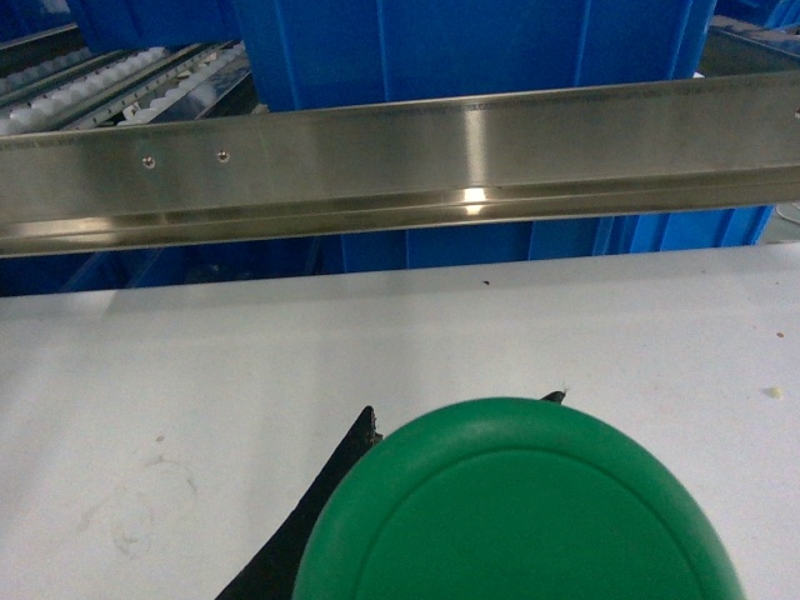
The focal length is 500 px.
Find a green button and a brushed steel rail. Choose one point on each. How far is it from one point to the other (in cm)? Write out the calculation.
Green button: at (519, 506), depth: about 7.3 cm
Brushed steel rail: at (400, 164), depth: about 36.4 cm
Offset in the image plane: about 13.7 cm
Depth offset = 36.4 - 7.3 = 29.1 cm
Straight-line distance = sqrt(offset in the image plane^2 + depth offset^2) = sqrt(13.7^2 + 29.1^2) = 32.2 cm
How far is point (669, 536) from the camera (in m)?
0.070
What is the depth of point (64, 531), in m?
0.338
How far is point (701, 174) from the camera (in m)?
0.378
